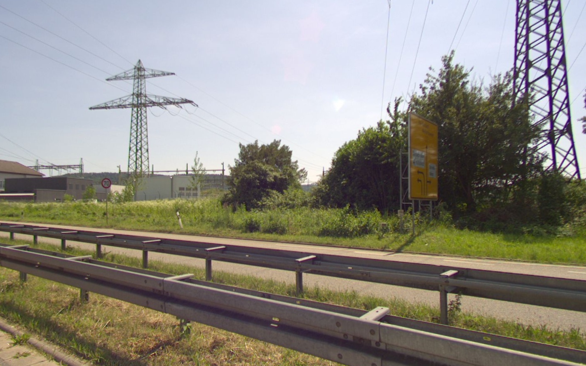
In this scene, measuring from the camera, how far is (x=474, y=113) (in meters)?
23.0

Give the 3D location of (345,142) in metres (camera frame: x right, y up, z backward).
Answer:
(3.56, 2.71, -29.20)

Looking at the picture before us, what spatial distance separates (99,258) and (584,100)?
25.8m

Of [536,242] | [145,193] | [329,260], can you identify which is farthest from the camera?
[145,193]

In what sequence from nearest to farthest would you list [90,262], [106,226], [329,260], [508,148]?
[90,262]
[329,260]
[508,148]
[106,226]

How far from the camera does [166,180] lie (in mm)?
43354

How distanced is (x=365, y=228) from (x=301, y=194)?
481 inches

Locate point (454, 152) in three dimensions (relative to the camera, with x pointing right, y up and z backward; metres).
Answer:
(8.31, 1.52, -22.51)

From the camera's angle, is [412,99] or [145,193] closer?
[412,99]

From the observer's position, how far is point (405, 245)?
15834 mm

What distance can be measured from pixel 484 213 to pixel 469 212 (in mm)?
3676

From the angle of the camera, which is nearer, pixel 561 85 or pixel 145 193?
pixel 561 85

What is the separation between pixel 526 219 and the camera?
2100 cm

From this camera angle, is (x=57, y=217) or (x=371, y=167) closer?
(x=371, y=167)

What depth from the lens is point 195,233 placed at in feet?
70.8

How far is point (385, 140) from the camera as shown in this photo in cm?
2622

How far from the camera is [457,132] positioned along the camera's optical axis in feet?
71.9

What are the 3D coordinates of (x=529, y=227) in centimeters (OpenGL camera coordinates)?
(1057, -195, -1981)

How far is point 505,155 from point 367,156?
280 inches

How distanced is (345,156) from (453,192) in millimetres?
7106

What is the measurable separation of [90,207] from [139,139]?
1097 inches

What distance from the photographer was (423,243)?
15.9 meters

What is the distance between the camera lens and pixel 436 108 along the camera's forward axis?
2418 centimetres
